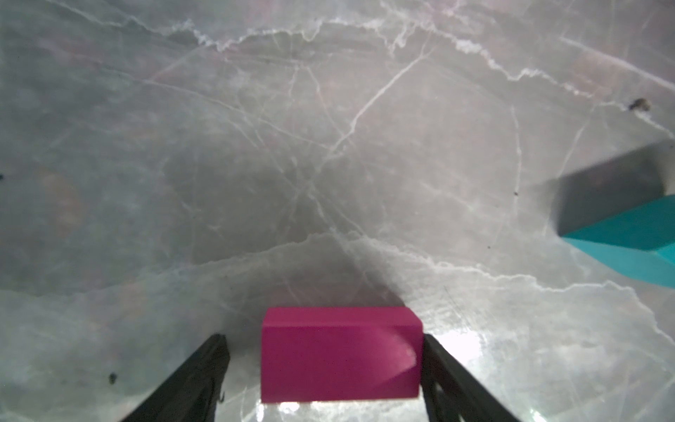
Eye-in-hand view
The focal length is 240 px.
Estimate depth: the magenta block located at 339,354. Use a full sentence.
Seen from the camera, the magenta block located at 339,354 lies at a depth of 3.3 inches.
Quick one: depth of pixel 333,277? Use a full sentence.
In camera coordinates, pixel 333,277 has a depth of 3.9 inches.
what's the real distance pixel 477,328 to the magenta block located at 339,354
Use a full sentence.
Taking depth into account, pixel 477,328 and the magenta block located at 339,354 are 2.7 inches apart.
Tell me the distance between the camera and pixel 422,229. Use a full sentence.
Seen from the camera, pixel 422,229 lies at a depth of 4.0 inches.
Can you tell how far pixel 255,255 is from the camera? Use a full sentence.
The image puts pixel 255,255 at a depth of 3.8 inches.
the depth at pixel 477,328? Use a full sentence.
Along the camera's viewing axis, pixel 477,328 is 4.2 inches out.
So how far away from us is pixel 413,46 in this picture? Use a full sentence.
The depth at pixel 413,46 is 3.9 inches.
